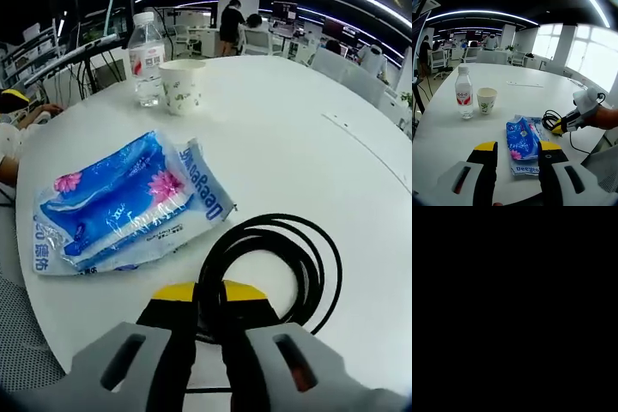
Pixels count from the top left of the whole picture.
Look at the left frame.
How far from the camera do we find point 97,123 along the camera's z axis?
25.6 centimetres

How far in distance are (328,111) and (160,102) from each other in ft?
1.247

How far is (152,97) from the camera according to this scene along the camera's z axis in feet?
0.859

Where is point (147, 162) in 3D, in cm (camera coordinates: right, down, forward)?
(-5.0, -3.7, 14.7)

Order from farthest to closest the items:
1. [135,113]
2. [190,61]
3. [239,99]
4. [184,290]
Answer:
[239,99]
[135,113]
[190,61]
[184,290]

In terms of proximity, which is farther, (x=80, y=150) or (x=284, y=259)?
(x=80, y=150)

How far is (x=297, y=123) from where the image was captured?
0.855 ft

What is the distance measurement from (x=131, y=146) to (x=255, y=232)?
129mm

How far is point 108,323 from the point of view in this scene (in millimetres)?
109

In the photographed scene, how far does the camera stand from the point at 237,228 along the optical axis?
5.81 inches

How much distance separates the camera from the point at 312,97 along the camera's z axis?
35.0 centimetres

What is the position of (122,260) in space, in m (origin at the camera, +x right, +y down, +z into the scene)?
(-0.065, 0.043, 0.127)

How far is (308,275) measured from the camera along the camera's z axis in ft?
0.418

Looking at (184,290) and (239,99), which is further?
(239,99)

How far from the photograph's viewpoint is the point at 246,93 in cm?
31.2

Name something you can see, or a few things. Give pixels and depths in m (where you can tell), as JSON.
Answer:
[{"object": "black cable coil", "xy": [273, 221]}, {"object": "pack", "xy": [123, 210], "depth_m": 0.144}]

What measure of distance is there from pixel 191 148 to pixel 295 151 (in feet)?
0.464

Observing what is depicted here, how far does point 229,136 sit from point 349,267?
8.42 inches
